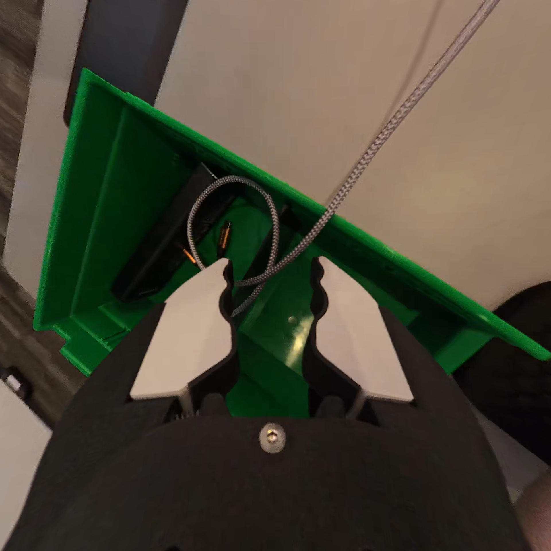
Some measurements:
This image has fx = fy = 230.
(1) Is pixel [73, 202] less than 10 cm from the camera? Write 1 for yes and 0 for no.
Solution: 0
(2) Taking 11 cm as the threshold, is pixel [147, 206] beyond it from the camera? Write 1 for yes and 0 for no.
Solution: 1
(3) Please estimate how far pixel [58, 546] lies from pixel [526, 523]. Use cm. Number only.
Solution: 25.3
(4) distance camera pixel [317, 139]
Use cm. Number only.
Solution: 19.9
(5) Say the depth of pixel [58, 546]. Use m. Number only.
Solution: 0.036
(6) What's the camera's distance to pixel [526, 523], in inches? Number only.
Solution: 5.8
